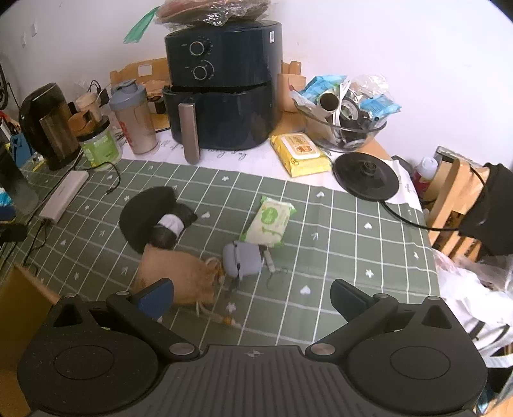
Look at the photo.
**Question:** If the image were spun half a turn in its own plane, would the tissue pack lie to the left or right of the pouch? Answer in JSON.
**Answer:** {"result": "left"}

**Question:** Does nudging the tissue pack on its left side, as the camera sees it, move it closer or farther, relative to the pouch? Answer in JSON.
**Answer:** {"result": "farther"}

